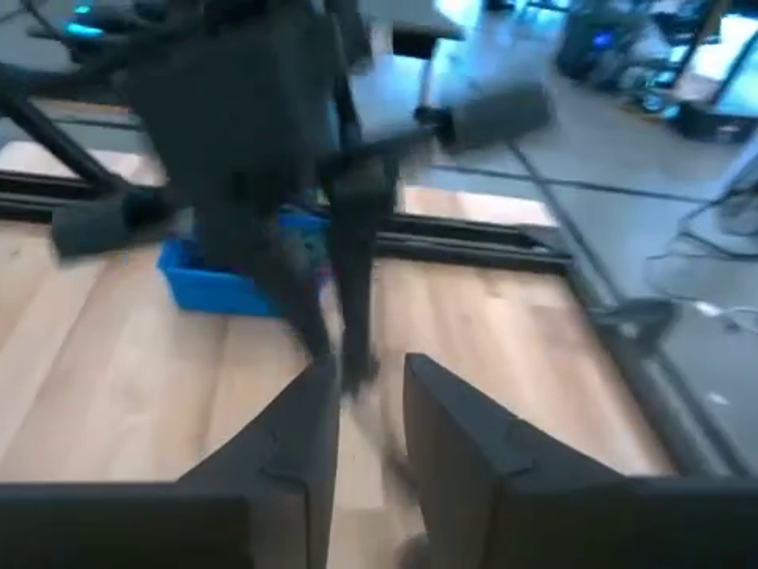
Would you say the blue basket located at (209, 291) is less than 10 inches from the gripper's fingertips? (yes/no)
No.

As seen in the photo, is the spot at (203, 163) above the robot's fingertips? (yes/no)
Yes.

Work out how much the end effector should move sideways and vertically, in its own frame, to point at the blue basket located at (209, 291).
4.7 inches left and 4.4 inches down.

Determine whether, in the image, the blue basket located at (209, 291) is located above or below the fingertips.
Above.

